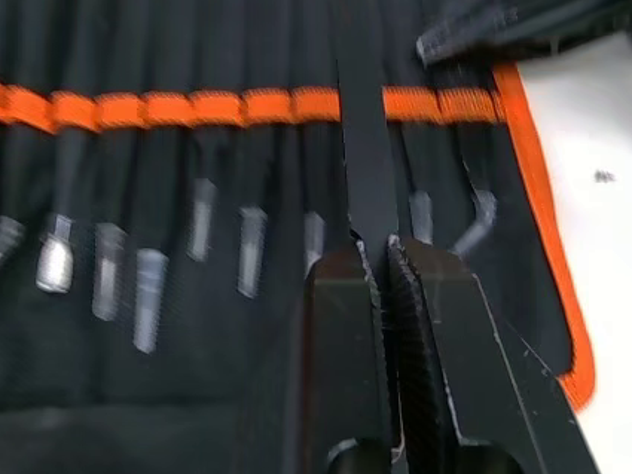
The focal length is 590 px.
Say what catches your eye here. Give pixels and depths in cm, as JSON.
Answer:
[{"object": "orange strip", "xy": [186, 109], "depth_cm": 18.1}, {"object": "slim black tweezer", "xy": [362, 115], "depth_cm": 12.1}]

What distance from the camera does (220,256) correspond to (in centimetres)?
16.7

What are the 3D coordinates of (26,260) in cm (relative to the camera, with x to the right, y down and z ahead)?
(-8.0, 0.6, 16.1)

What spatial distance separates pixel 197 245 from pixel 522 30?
119mm

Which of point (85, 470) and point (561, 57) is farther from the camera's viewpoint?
point (561, 57)

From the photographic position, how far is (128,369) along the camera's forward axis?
0.15 m

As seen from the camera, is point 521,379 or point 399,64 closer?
point 521,379

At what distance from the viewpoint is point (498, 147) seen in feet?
0.60

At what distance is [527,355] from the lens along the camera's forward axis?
0.219ft

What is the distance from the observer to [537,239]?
6.69 inches

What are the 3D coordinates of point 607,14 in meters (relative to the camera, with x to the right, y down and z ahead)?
(0.090, -0.069, 0.173)

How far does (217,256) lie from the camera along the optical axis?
167 mm

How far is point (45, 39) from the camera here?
0.18 meters

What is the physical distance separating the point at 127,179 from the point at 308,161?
0.05 m

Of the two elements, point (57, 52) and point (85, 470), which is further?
point (57, 52)

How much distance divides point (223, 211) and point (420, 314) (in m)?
0.11

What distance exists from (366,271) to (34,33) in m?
0.16

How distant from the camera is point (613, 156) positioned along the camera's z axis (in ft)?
0.60
